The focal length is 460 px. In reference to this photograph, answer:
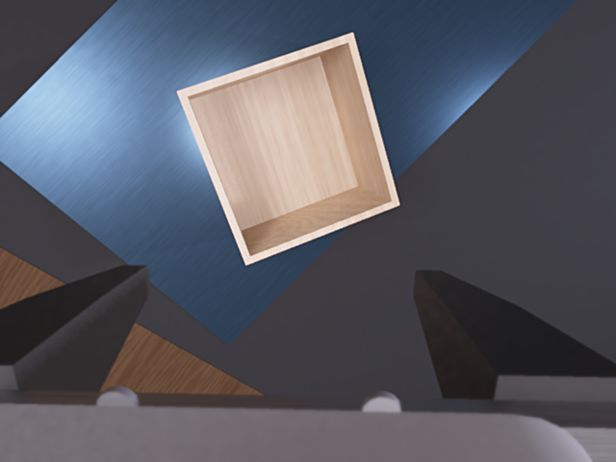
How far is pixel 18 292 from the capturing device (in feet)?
4.215

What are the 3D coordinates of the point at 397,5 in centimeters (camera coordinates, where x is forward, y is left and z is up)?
(42.3, -8.3, 20.9)

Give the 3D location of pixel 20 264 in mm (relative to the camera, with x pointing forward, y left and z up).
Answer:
(1268, 799, -92)

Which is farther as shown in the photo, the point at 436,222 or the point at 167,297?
the point at 436,222

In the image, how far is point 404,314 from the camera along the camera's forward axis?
507 millimetres

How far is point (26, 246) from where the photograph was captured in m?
0.404

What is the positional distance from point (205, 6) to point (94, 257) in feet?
0.798

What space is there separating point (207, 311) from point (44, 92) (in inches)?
9.43

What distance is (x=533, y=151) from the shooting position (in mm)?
494

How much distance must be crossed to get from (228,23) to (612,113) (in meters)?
0.423

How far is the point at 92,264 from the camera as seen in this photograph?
420 millimetres

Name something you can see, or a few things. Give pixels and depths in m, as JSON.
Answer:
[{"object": "bin", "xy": [293, 146], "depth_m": 0.430}]

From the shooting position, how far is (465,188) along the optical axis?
1.595ft

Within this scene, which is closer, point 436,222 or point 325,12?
point 325,12

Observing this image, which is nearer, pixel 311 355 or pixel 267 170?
pixel 267 170

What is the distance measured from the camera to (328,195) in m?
0.449

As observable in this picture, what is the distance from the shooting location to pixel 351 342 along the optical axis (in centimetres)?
50.1

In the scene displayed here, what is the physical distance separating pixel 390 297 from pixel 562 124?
26.5 cm
